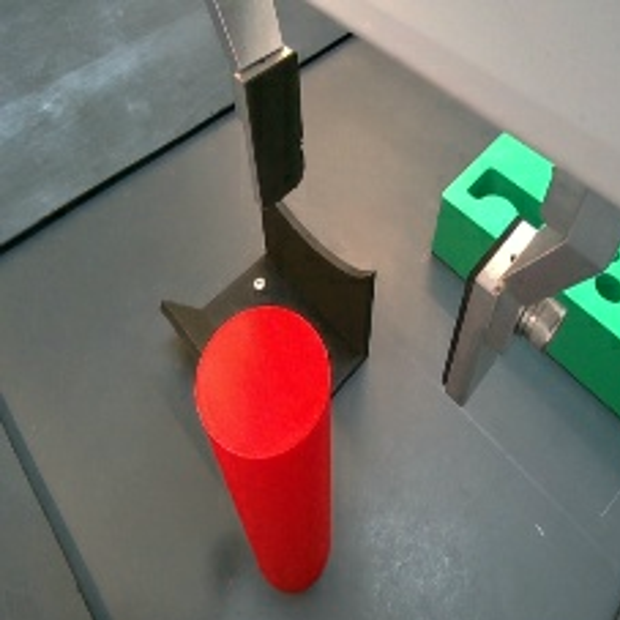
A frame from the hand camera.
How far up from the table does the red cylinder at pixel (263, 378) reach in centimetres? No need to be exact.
Approximately 15 centimeters
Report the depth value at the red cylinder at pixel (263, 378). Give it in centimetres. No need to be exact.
Approximately 16 centimeters
